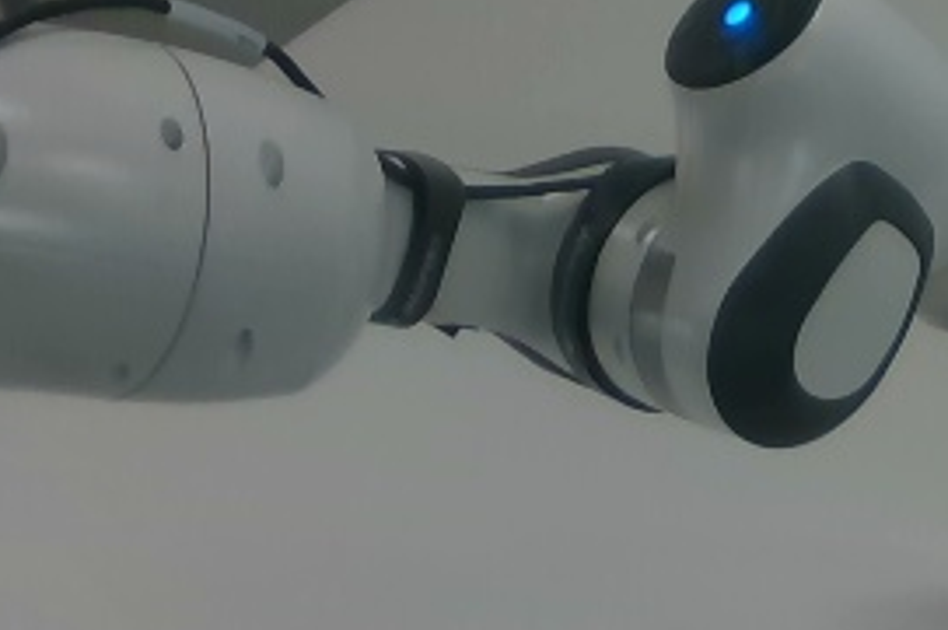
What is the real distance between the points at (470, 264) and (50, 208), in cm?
25.0
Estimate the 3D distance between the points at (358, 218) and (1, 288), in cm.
10.8
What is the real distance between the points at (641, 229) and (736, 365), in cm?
7.4
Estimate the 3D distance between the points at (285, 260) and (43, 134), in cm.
7.7
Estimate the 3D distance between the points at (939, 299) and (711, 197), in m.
0.131
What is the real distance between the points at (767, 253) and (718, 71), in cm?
6.8
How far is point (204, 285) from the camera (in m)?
0.612
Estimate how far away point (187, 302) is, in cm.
61.9
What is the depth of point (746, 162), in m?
0.773
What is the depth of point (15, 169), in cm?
57.7
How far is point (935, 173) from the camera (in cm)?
81.5
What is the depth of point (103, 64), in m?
0.609
